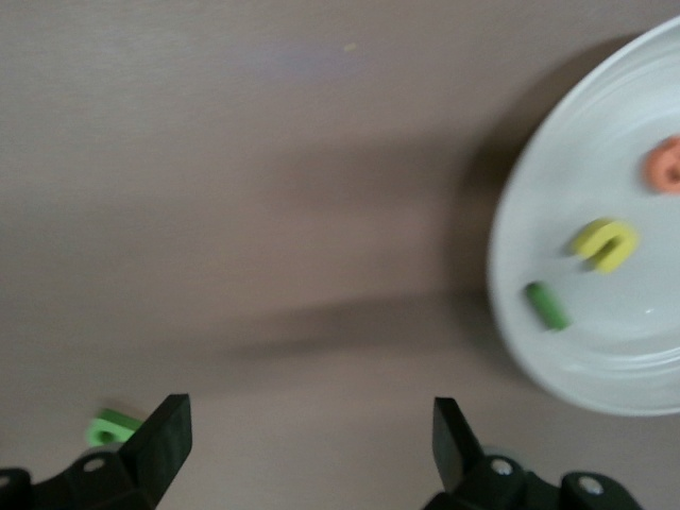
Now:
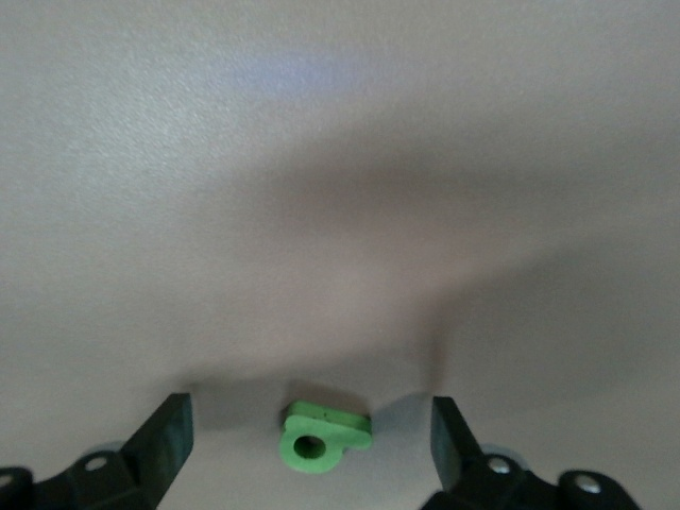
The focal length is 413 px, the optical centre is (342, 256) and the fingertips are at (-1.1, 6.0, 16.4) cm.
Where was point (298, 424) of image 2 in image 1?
[100, 424]
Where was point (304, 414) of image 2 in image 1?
[105, 418]
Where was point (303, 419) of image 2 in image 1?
[104, 421]
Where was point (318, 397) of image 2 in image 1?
[119, 408]
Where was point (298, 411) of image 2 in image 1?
[101, 416]
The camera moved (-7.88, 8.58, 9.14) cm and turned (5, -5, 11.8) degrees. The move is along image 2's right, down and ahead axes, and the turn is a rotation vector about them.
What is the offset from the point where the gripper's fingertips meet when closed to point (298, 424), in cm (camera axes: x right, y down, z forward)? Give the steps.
In image 1: (100, 424)
Lens distortion: small
Corrected for the turn = (100, 424) rotated by (-5, 5, -11.8) degrees = (179, 502)
Shift in x = 179 - 298 = -119 px
Pixels from centre = 179 - 342 = -163 px
Depth = (focal length * move right - pixels from centre * move ahead) / shift = (413 * (-7.88) - (-163) * 9.14) / (-119) = (-3254.44 - (-1489.82)) / (-119) = -1764.62 / (-119) = 14.8 cm
Right of the camera = (x - centre x) * depth / focal length = (298 - 342) * 14.8 / 413 = -1.6 cm
Down from the camera = (y - centre y) * depth / focal length = (424 - 256) * 14.8 / 413 = 6.0 cm
Offset = (right, down, depth) - fingertips = (-1.6, 6.0, 14.8) - (-1.1, 6.0, 16.4) = (-0.5, 0.0, -1.6) cm
Would the fingertips close on that exact spot? yes
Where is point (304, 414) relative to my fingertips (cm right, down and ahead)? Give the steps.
In image 1: (105, 418)
Lens distortion: small
Corrected for the turn = (105, 418) rotated by (-5, 5, -11.8) degrees = (183, 495)
Shift in x = 183 - 304 = -121 px
Pixels from centre = 183 - 342 = -159 px
Depth = (focal length * move right - pixels from centre * move ahead) / shift = (413 * (-7.88) - (-159) * 9.14) / (-121) = (-3254.44 - (-1453.26)) / (-121) = -1801.18 / (-121) = 14.9 cm
Right of the camera = (x - centre x) * depth / focal length = (304 - 342) * 14.9 / 413 = -1.4 cm
Down from the camera = (y - centre y) * depth / focal length = (414 - 256) * 14.9 / 413 = 5.7 cm
Offset = (right, down, depth) - fingertips = (-1.4, 5.7, 14.9) - (-1.1, 6.0, 16.4) = (-0.3, -0.3, -1.5) cm
Would the fingertips close on that exact spot? yes
